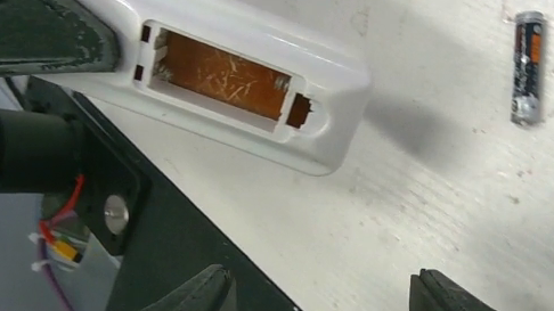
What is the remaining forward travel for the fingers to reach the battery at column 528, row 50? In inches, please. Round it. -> 3 inches or so.
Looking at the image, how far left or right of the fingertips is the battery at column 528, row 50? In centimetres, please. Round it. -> I'd say 8 centimetres to the right.
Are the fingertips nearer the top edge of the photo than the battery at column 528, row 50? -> No.
